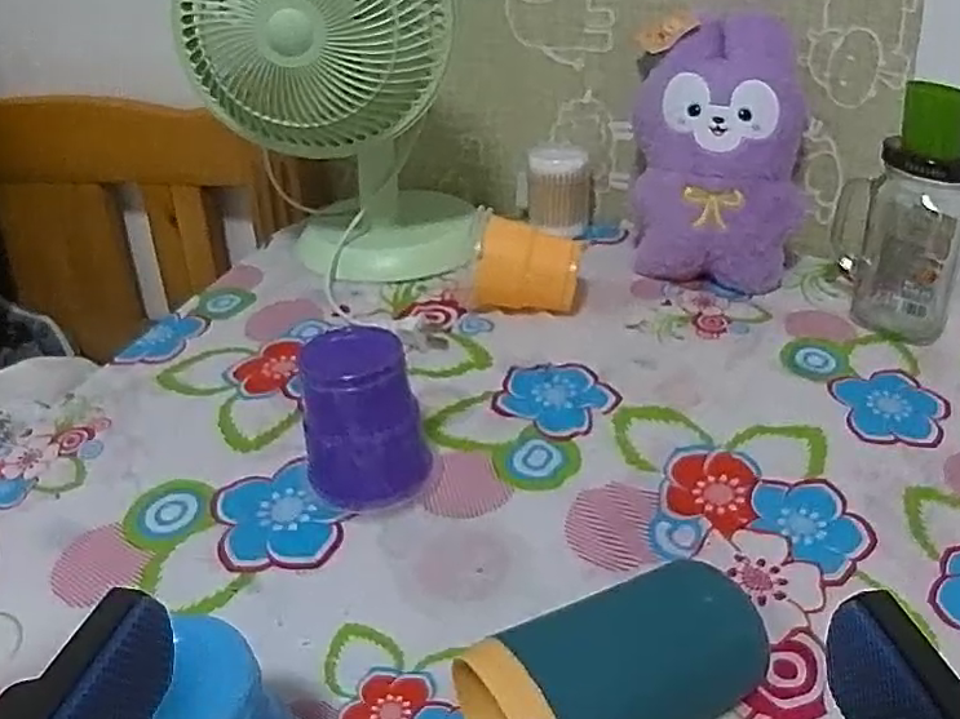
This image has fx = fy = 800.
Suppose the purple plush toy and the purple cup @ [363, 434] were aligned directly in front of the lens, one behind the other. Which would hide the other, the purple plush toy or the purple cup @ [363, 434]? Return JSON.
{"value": "the purple cup"}
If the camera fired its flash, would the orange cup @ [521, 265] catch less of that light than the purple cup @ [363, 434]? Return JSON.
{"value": "yes"}
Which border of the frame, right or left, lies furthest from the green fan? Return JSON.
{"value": "right"}
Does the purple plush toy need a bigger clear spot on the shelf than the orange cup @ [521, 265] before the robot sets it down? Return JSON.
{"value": "yes"}
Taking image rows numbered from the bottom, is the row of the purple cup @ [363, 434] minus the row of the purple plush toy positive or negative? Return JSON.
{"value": "negative"}
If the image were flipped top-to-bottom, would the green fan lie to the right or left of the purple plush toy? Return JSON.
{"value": "left"}
